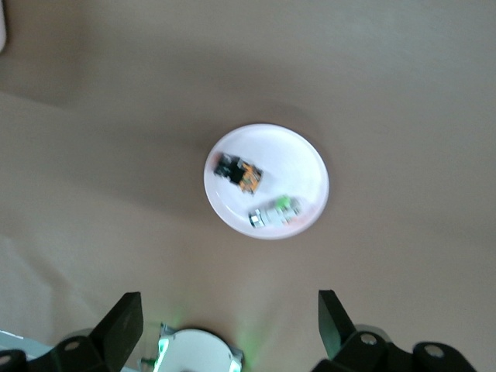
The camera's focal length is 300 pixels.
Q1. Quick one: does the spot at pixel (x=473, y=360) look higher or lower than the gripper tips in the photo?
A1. lower

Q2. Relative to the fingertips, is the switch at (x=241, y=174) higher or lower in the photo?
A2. higher

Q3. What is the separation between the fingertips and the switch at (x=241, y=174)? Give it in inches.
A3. about 11.1 inches

